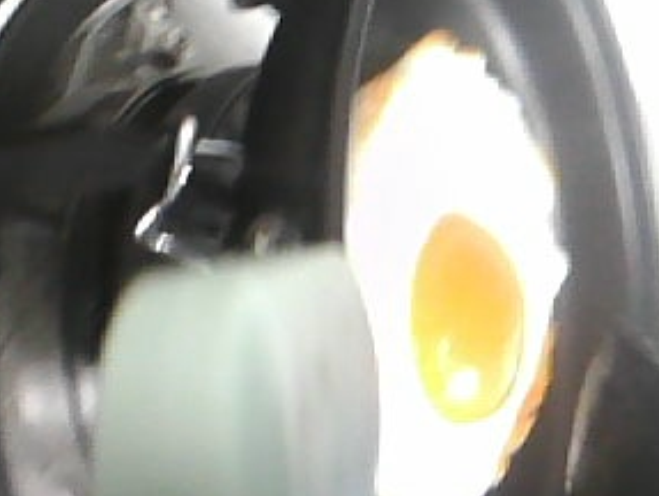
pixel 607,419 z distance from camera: 103 mm
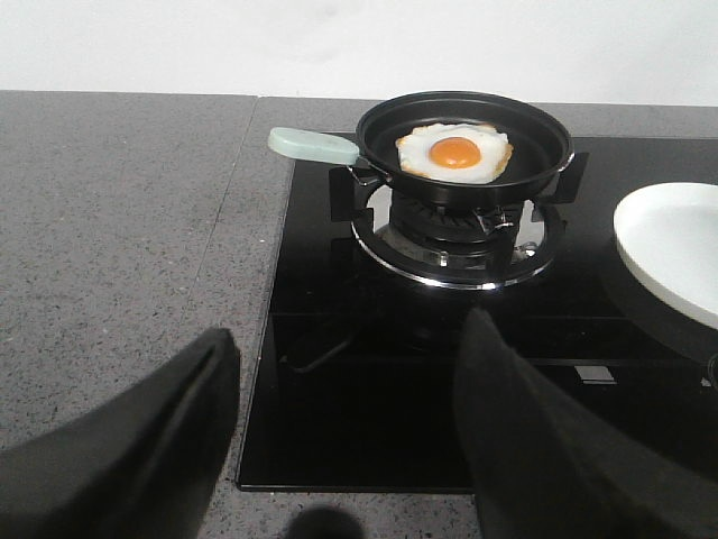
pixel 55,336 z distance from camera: 381 mm
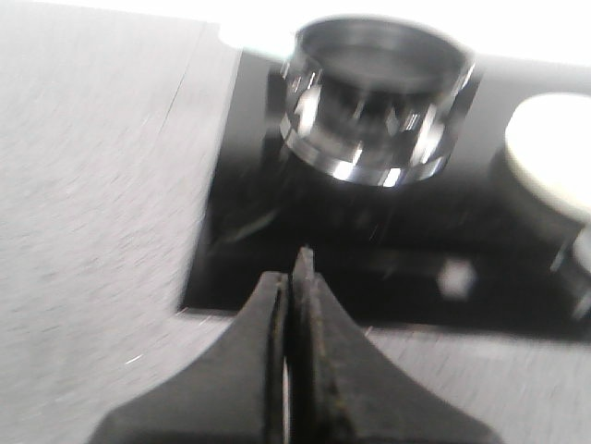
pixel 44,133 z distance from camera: 432 mm
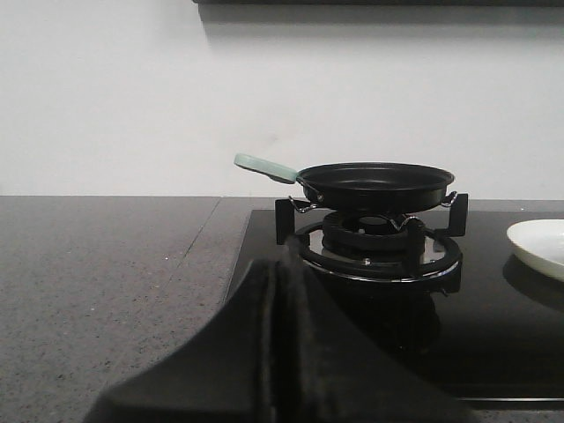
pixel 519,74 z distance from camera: 702 mm
